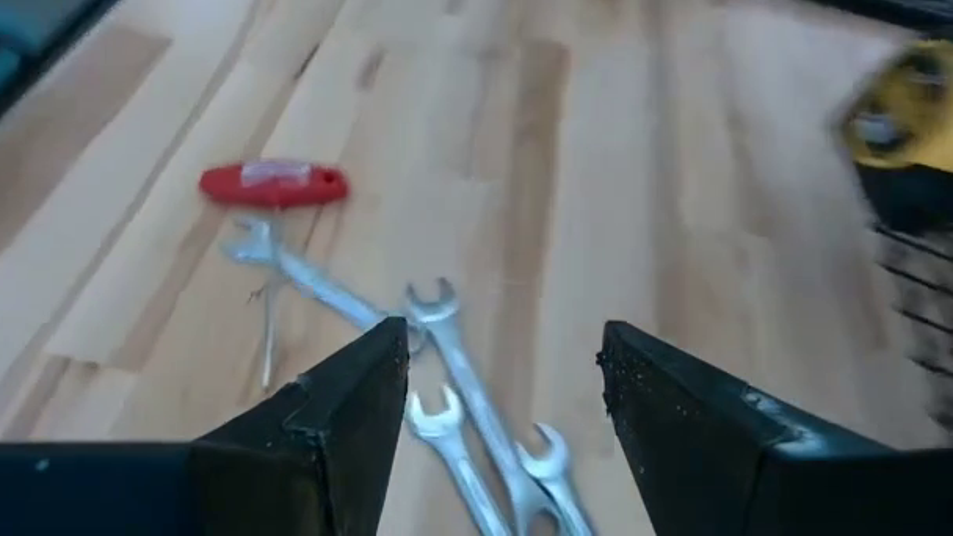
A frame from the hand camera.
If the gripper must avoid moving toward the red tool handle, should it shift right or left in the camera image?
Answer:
right
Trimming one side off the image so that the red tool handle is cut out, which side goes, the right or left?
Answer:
left
